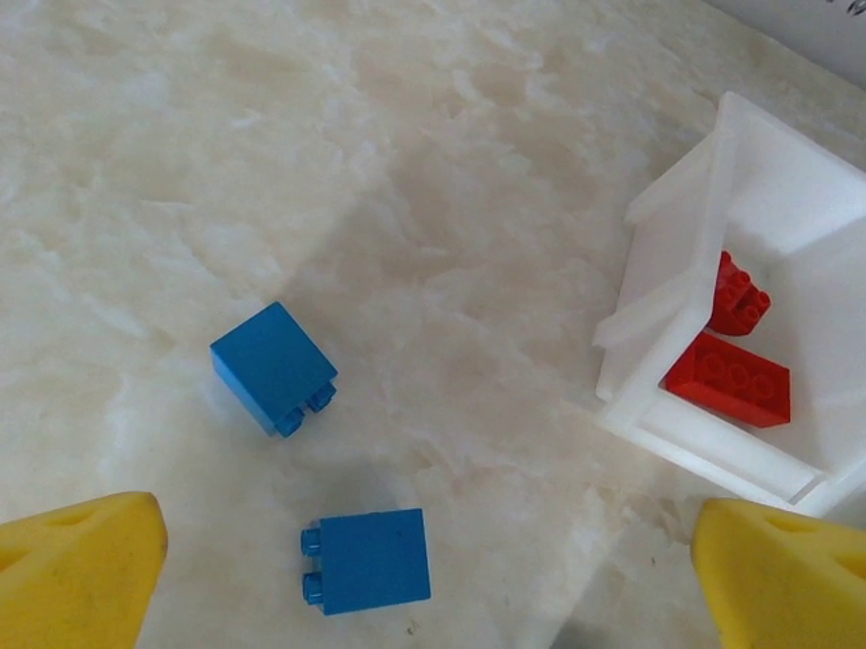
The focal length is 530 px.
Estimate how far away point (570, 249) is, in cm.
30.8
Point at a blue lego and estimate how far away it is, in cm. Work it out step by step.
Pixel: (268, 361)
Endpoints: (238, 326), (305, 405)
Size in the image = sqrt((305 - 238)^2 + (405 - 326)^2) = 104 px
Physical size ≈ 4.0 cm
Depth = focal length * physical size / size in the image = 530 * 4.0 / 104 = 20.4 cm
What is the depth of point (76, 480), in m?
0.198
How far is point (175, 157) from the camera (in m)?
0.255
